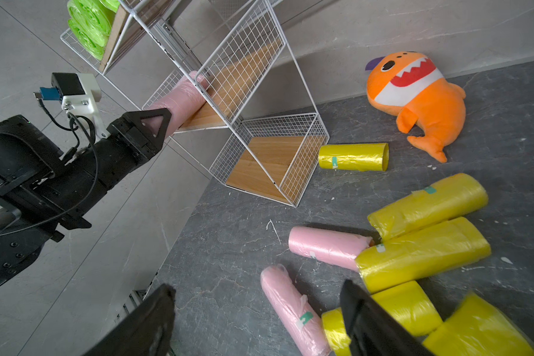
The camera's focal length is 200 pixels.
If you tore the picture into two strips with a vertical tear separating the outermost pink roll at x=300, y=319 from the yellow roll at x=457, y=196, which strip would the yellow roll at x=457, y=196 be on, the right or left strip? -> Right.
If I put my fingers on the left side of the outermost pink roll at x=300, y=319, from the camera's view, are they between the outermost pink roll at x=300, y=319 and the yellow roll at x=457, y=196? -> No.
